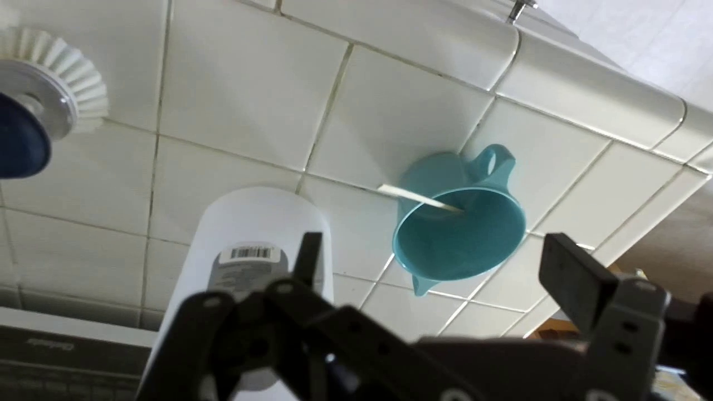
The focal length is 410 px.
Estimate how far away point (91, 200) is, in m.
0.340
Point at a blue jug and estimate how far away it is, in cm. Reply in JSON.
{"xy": [452, 245], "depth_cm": 33.5}
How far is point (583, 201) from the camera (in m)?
0.365
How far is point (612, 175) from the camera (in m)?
0.347
